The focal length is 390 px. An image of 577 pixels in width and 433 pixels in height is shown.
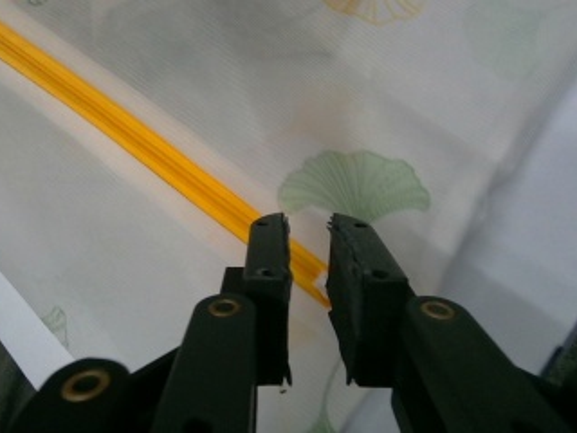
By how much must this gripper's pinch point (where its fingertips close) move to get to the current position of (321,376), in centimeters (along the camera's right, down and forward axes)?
(0.8, 4.5, 1.4)

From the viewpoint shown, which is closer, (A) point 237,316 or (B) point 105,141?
(A) point 237,316

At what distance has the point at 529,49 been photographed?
0.162 meters

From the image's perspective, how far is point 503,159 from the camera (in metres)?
0.149

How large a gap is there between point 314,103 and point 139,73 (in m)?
0.091

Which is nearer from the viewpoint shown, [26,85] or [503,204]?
[503,204]

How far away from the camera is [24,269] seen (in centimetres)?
18.2

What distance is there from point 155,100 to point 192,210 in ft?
0.207

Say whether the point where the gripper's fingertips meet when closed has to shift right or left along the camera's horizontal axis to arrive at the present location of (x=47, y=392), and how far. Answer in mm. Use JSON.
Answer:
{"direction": "left", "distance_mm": 36}

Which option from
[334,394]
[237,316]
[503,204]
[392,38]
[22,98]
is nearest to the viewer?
[237,316]

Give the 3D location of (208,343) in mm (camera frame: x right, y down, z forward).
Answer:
(-13, 20, 60)

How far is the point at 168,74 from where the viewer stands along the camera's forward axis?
19.0 cm

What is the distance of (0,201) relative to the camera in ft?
0.636

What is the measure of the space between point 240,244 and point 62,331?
0.300 ft

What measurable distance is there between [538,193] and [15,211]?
0.231 m

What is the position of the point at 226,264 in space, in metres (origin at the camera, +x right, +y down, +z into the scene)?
(-0.025, 0.019, 0.157)

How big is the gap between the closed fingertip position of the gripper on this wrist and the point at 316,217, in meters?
0.046

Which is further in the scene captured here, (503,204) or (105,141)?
(105,141)

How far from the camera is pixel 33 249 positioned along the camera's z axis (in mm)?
182

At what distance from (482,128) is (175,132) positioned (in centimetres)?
12.9

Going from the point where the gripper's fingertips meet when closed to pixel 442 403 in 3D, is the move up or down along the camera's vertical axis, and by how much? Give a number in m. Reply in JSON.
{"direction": "down", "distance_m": 0.019}

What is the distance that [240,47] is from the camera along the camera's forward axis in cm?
18.8

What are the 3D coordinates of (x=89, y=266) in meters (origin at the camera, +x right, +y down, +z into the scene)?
(-0.090, 0.022, 0.172)

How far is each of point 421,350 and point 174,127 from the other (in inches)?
5.99

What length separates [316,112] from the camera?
0.172 metres

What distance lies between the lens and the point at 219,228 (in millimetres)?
162

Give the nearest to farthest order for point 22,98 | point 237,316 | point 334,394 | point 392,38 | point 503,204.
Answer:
point 237,316, point 334,394, point 503,204, point 392,38, point 22,98
